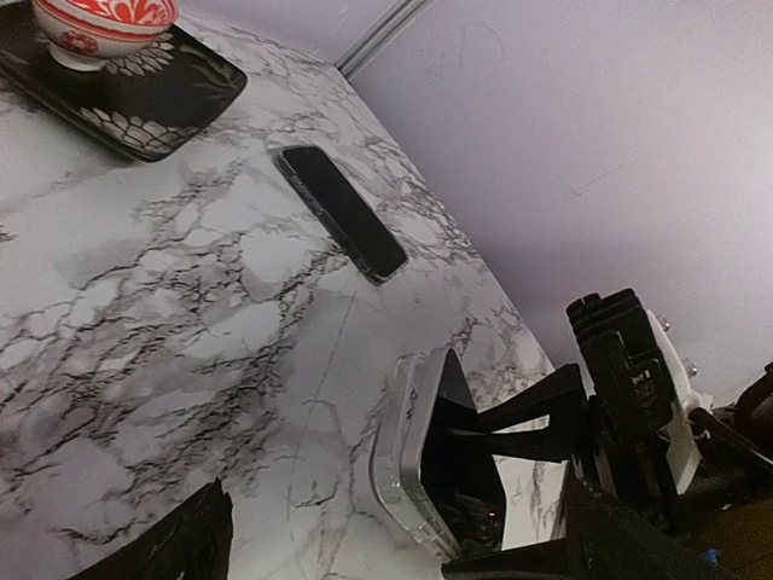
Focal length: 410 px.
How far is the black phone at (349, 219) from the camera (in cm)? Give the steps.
Actual span: about 14.7 cm
Edge pixels: (291, 147), (393, 273)
Apparent span = sqrt((393 - 291)^2 + (273 - 147)^2) = 162 px
Distance = focal length * actual span / apparent span = 410 * 14.7 / 162 = 37.2 cm
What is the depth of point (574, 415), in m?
0.197
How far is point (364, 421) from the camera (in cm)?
24.9
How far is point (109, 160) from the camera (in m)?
0.200
